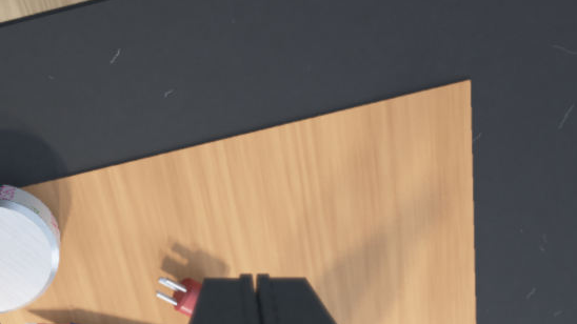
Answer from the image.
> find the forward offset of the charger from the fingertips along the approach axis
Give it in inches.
11.0
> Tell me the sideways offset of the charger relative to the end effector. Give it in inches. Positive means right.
-1.0
